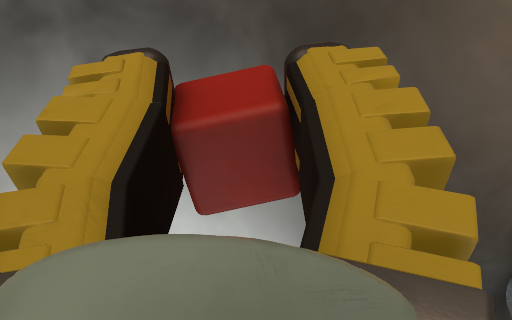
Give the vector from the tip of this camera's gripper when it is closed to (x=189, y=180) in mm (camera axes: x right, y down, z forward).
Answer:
(-12, 17, -1)

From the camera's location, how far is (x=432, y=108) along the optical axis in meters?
0.276

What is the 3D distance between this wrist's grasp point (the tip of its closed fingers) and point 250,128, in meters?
0.010

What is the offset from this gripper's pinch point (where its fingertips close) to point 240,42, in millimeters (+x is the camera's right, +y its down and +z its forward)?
(-2, -52, 114)

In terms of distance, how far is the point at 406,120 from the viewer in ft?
0.291

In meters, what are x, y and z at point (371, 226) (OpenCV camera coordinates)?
(0.018, 0.011, 0.068)

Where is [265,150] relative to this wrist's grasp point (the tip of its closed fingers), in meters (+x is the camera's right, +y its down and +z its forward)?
(0.009, 0.009, -0.004)

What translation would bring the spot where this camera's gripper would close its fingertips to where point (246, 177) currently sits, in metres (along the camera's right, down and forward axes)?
(0.004, 0.017, 0.000)

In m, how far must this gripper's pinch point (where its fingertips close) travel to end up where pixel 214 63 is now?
0.126

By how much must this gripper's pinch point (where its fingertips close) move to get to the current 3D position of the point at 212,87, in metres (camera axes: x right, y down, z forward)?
(-0.006, -0.009, 0.005)

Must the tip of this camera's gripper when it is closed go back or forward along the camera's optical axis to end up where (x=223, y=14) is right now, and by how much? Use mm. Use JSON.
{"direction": "forward", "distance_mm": 104}

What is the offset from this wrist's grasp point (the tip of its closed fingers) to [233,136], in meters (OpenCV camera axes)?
(0.001, 0.006, -0.007)

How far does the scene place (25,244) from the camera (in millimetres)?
69

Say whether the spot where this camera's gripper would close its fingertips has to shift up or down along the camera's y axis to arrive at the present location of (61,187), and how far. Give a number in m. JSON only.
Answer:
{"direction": "down", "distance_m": 0.017}

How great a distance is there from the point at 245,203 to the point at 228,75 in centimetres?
3.9

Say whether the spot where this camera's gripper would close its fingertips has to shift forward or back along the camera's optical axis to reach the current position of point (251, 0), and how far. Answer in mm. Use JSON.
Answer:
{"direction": "forward", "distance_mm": 103}

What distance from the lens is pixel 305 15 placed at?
229 mm

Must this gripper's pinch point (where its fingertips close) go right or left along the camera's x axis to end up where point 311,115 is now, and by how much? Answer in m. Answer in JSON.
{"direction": "right", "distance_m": 0.019}

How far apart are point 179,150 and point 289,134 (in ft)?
0.096
